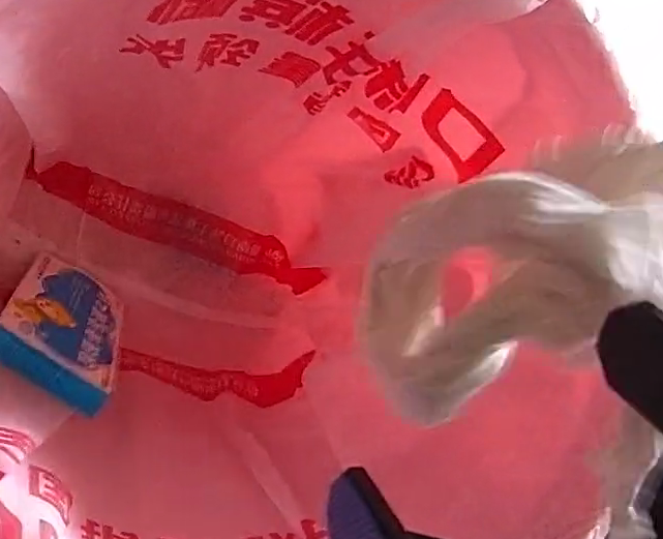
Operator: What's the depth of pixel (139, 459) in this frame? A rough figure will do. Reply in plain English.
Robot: 28 centimetres, roughly.
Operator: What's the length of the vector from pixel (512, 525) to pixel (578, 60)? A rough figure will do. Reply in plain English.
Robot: About 16 centimetres apart.
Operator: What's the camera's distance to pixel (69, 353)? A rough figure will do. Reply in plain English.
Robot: It's about 28 centimetres away.
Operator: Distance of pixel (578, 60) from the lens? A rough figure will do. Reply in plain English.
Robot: Roughly 19 centimetres.
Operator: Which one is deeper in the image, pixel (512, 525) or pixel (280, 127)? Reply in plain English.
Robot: Pixel (280, 127), it's more distant.
